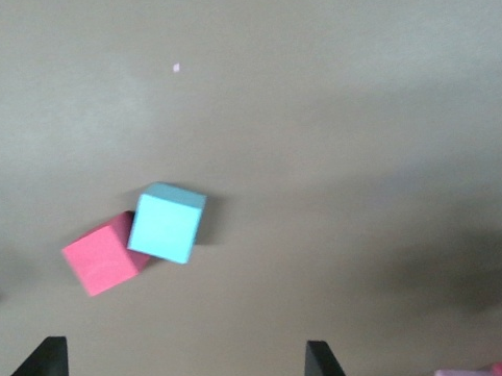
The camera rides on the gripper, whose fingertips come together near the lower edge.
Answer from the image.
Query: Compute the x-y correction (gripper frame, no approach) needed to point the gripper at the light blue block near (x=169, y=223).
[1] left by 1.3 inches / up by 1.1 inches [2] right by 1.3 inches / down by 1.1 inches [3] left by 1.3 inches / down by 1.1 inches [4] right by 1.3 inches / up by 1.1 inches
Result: 1
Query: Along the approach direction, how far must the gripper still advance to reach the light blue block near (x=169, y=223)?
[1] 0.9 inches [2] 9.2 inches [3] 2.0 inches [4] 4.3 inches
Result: 2
